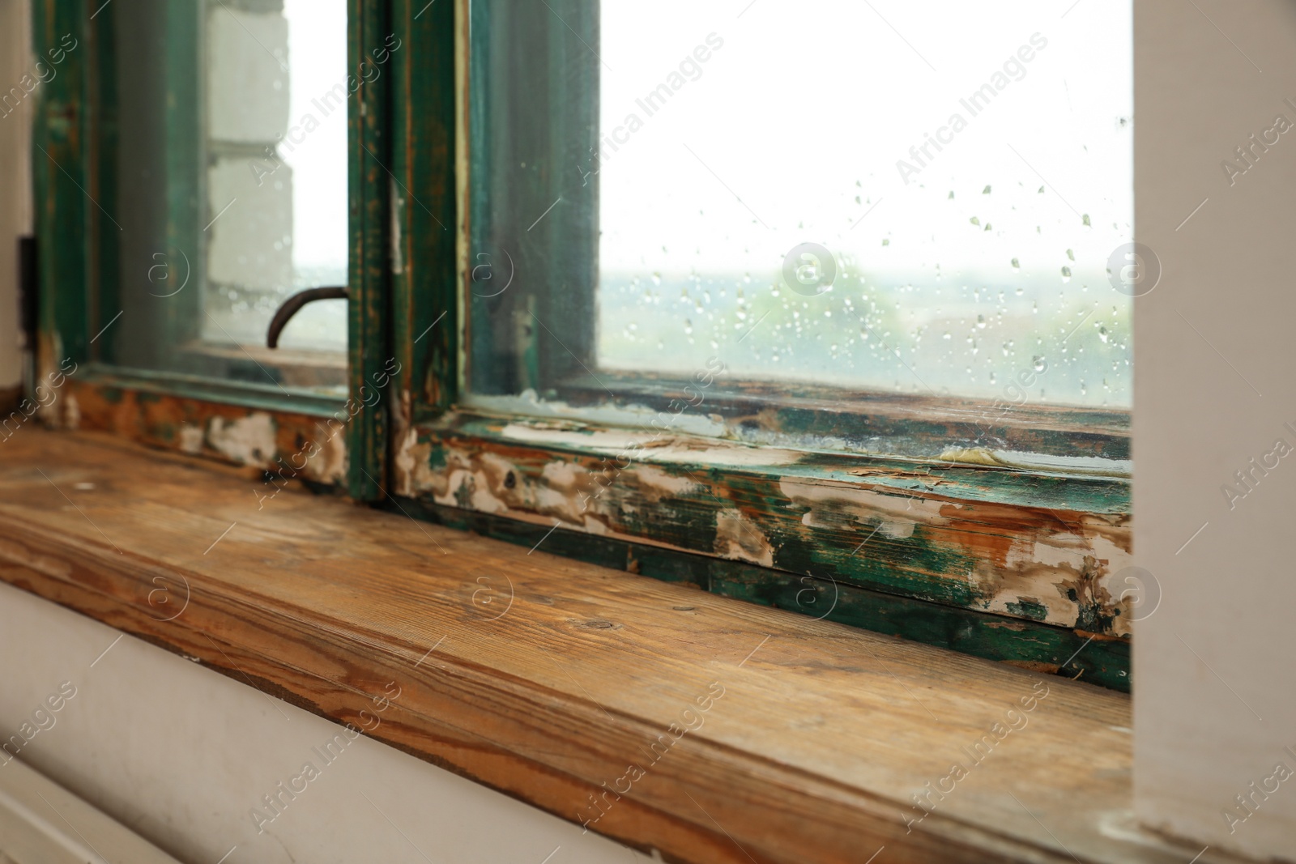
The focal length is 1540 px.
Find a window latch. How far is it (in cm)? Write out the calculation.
Position in the image: (297, 307)
Edge pixels: (266, 333), (343, 285)
Size in pixels = √((343 − 266)² + (333 − 285)²) = 91 px
Actual size ≈ 8.0 cm
Depth = focal length × actual size / size in pixels = 1540 × 8.0 / 91 = 135.4 cm
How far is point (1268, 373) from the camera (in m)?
0.694
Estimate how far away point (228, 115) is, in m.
1.634
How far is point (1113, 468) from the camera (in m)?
0.922
